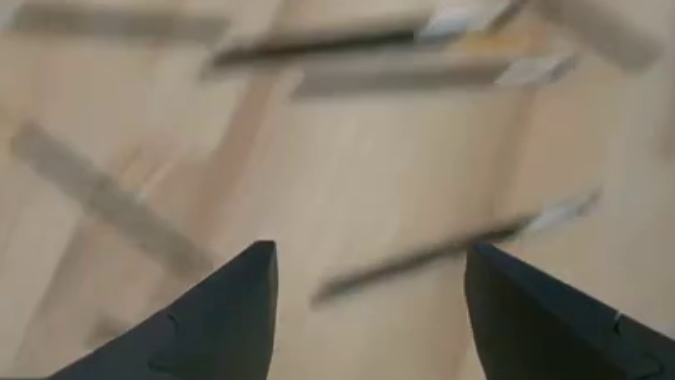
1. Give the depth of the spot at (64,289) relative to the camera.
0.238 meters
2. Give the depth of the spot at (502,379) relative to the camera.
0.089 meters
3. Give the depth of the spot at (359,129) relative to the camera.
0.268 meters
